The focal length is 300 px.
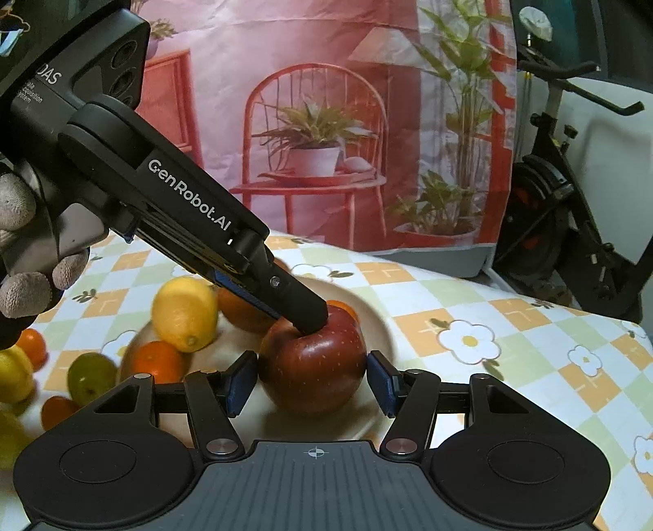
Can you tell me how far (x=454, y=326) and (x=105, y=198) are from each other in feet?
0.874

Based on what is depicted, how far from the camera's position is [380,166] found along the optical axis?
2.787 ft

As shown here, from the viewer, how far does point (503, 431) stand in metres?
0.053

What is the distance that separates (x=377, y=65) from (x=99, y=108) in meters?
0.870

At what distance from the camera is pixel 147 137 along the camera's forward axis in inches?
2.81

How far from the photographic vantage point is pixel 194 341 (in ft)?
0.667

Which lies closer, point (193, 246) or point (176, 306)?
point (193, 246)

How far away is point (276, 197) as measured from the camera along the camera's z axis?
86.1cm

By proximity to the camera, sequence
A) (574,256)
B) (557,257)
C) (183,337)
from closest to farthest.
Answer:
(183,337) → (574,256) → (557,257)

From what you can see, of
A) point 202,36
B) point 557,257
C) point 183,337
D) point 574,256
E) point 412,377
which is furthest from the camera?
point 557,257

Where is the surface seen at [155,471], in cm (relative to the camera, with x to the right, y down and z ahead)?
(-3.0, 3.5, 4.4)

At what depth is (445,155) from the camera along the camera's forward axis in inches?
33.27

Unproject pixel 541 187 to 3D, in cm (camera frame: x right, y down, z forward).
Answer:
(80.7, -34.6, 81.1)

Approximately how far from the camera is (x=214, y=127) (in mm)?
721

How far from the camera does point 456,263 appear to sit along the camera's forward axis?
1073 mm

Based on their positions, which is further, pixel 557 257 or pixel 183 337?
pixel 557 257

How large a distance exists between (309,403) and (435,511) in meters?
0.099

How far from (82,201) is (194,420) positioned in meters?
0.100

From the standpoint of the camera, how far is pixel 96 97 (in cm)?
6.3

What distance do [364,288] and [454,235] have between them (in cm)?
84.7

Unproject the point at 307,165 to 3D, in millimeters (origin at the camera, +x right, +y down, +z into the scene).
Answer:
(-17, -343, 822)

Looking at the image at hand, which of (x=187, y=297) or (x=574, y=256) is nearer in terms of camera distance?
(x=187, y=297)

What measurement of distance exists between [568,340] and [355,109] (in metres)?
0.776
